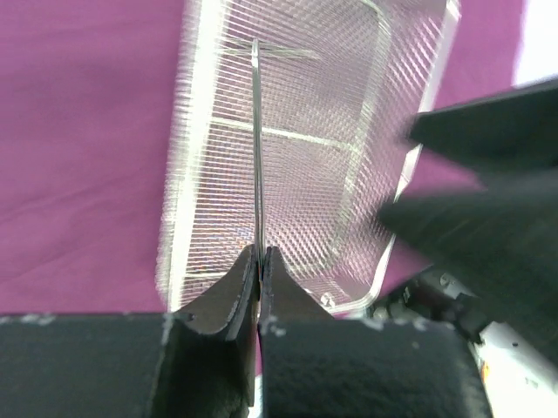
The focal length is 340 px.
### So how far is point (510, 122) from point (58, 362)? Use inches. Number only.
6.6

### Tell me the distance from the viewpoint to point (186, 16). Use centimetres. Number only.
27.0

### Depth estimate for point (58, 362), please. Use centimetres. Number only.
3.0

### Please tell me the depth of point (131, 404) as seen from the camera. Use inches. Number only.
1.1

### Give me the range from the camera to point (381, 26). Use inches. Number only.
14.8

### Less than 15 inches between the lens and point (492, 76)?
no

